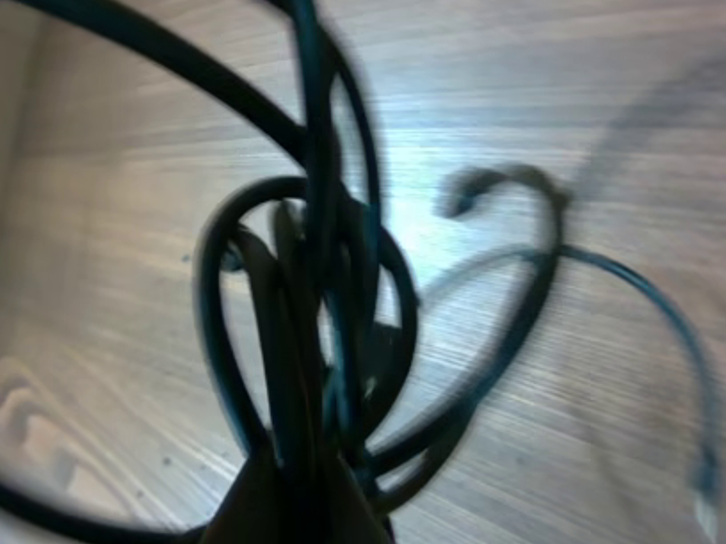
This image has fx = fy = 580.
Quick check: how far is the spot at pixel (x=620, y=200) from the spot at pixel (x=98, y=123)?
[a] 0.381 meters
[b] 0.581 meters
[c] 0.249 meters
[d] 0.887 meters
b
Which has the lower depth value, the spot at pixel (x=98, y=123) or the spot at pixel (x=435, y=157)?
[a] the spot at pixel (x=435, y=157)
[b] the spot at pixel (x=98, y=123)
a
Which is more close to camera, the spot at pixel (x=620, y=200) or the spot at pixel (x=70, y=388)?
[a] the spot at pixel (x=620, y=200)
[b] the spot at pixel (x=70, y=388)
a
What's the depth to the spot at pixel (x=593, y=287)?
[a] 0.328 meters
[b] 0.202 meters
a
